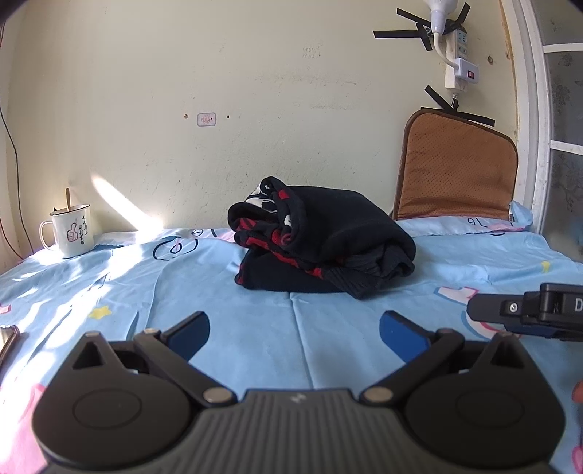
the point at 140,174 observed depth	43 cm
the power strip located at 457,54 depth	37 cm
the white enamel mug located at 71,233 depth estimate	36 cm
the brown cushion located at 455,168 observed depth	48 cm
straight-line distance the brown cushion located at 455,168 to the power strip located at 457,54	25 cm
